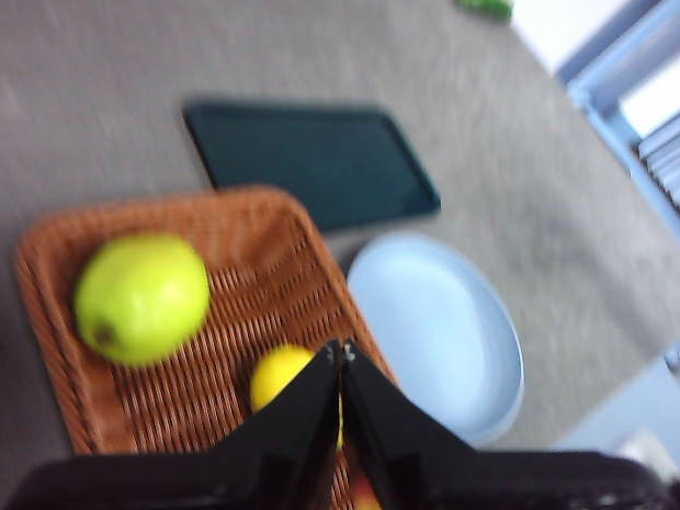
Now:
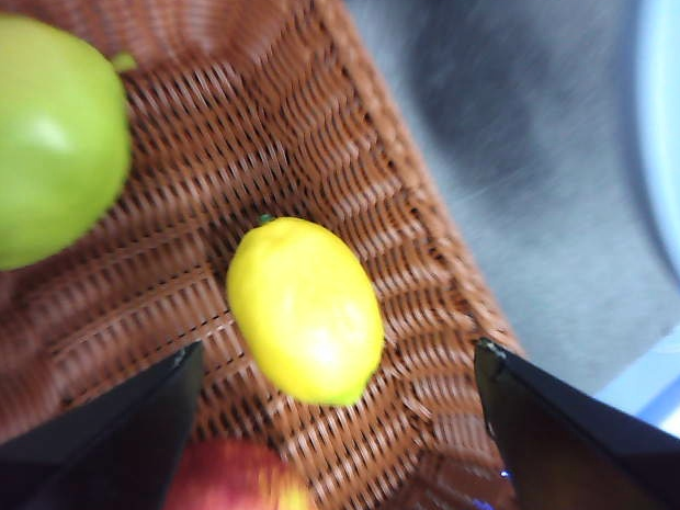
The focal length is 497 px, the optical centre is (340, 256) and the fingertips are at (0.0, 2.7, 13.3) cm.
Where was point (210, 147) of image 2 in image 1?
[237, 314]
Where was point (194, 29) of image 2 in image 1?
[234, 250]
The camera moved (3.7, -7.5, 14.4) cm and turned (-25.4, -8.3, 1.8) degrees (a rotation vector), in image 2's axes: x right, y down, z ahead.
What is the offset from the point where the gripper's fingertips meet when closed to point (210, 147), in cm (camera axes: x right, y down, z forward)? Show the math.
Match in image 1: (237, 314)
Lens distortion: small
Without the rotation = (237, 314) rotated by (25.4, 8.3, -1.8) degrees = (307, 90)
Parallax in x = 307 - 210 = 97 px
Pixels from centre = 307 - 340 = -33 px
Depth = (focal length · move right - pixels from centre · move ahead) / parallax = (497 · 3.7 - (-33) · 14.4) / 97 = (1838.9 - (-475.2)) / 97 = 2314.1 / 97 = 23.9 cm
Right of the camera = (x - centre x) · depth / focal length = (210 - 340) · 23.9 / 497 = -6.3 cm
Down from the camera = (y - centre y) · depth / focal length = (147 - 256) · 23.9 / 497 = -5.2 cm
Offset = (right, down, depth) - fingertips = (-6.3, -5.2, 23.9) - (0.0, 2.7, 13.3) = (-6.3, -7.9, 10.6) cm
Between the fingers? no
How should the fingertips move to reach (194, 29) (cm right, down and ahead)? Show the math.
Match in image 1: (234, 250)
Lens distortion: small
Without the rotation = (234, 250) rotated by (25.4, 8.3, -1.8) degrees = (297, 18)
Parallax in x = 297 - 194 = 103 px
Pixels from centre = 297 - 340 = -43 px
Depth = (focal length · move right - pixels from centre · move ahead) / parallax = (497 · 3.7 - (-43) · 14.4) / 103 = (1838.9 - (-619.2)) / 103 = 2458.1 / 103 = 23.9 cm
Right of the camera = (x - centre x) · depth / focal length = (194 - 340) · 23.9 / 497 = -7.0 cm
Down from the camera = (y - centre y) · depth / focal length = (29 - 256) · 23.9 / 497 = -10.9 cm
Offset = (right, down, depth) - fingertips = (-7.0, -10.9, 23.9) - (0.0, 2.7, 13.3) = (-7.0, -13.6, 10.6) cm
Between the fingers? no
